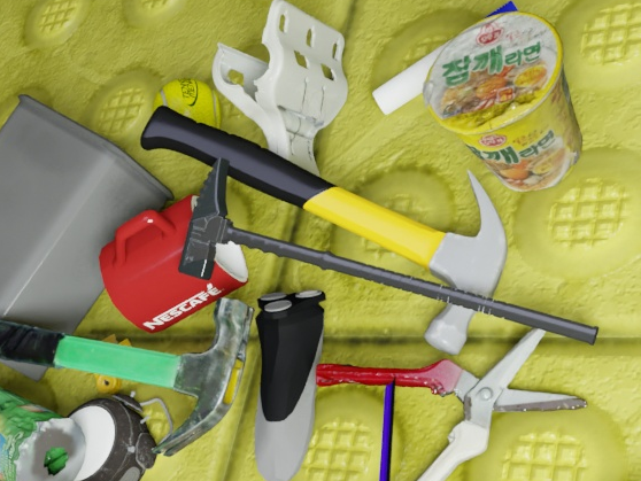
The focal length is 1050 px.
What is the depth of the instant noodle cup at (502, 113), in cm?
76.4
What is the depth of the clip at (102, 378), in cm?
94.3
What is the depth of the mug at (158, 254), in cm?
89.0
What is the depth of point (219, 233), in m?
0.758
